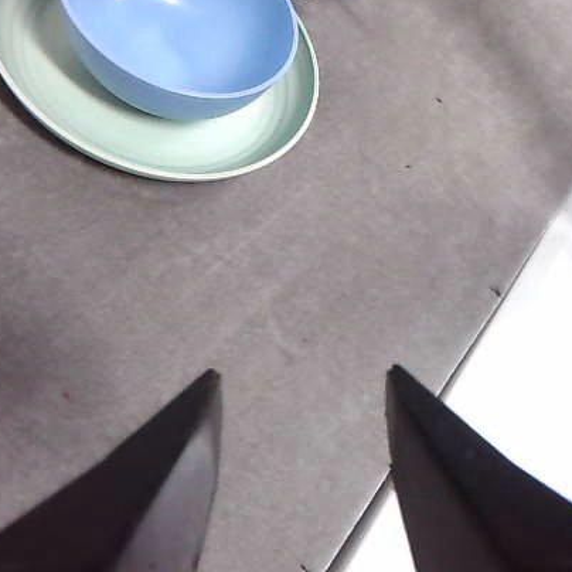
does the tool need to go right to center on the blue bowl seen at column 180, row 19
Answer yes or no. no
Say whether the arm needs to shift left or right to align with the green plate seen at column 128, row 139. left
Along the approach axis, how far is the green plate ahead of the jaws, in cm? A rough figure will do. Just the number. 26
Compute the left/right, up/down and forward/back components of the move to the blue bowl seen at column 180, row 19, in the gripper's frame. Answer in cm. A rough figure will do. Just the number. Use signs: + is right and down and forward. -8, -5, 34
